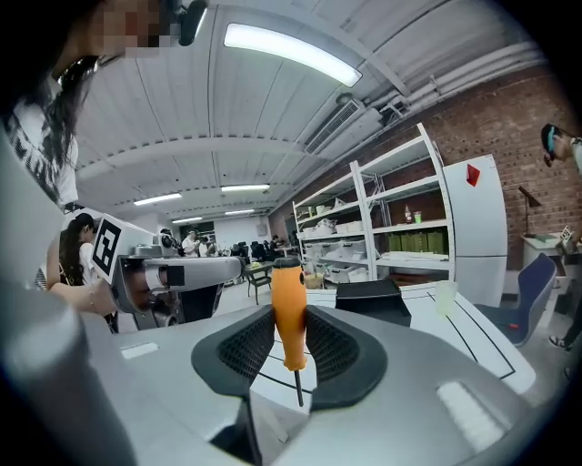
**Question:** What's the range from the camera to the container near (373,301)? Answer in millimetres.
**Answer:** Around 442 mm.

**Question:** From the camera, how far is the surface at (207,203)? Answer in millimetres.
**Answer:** Around 4700 mm.

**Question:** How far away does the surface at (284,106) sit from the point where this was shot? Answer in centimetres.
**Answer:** Around 153.0 cm.

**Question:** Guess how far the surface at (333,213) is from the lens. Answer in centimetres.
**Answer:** Around 248.5 cm.

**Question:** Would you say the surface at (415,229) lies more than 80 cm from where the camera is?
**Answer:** Yes.

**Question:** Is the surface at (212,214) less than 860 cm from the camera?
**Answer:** Yes.

